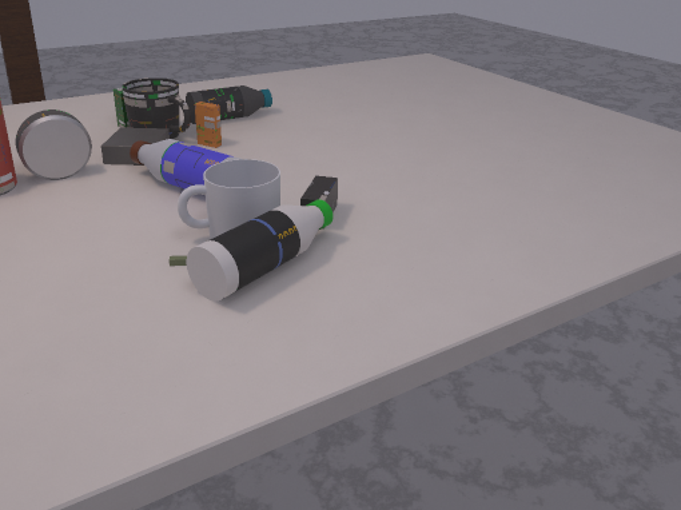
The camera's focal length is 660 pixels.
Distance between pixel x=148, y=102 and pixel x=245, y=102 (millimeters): 169 mm
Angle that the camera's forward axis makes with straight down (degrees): 60°
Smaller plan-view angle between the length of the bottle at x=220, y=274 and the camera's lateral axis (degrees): 52°
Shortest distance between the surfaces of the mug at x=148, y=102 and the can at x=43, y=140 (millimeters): 102 mm
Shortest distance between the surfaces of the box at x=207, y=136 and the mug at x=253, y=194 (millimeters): 227 mm
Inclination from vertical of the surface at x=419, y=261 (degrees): 90°
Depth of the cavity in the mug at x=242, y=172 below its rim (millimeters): 60 mm
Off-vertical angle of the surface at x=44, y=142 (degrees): 0°
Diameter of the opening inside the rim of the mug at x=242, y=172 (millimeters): 77 mm
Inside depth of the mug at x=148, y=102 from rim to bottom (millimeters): 75 mm
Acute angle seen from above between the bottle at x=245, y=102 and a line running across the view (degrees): 30°
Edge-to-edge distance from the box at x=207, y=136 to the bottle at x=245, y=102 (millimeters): 63 mm
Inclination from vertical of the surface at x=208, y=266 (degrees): 0°
